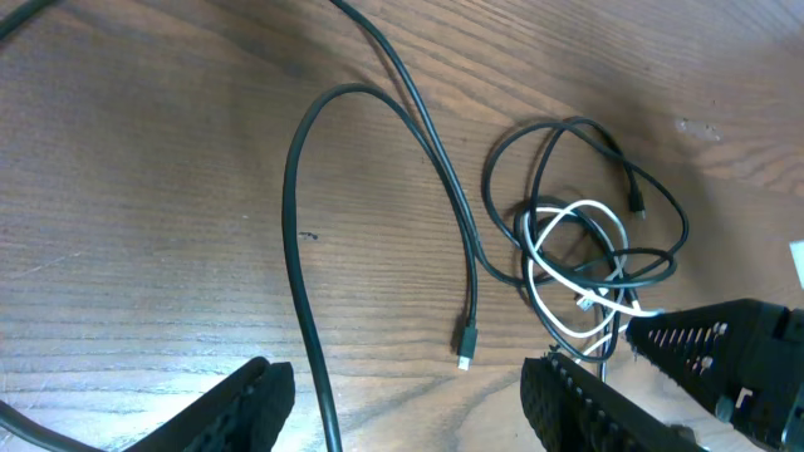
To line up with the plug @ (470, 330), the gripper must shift right.
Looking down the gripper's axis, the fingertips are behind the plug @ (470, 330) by 14.7 centimeters.
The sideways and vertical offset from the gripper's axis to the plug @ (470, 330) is 4.5 centimeters to the right and 11.2 centimeters down.
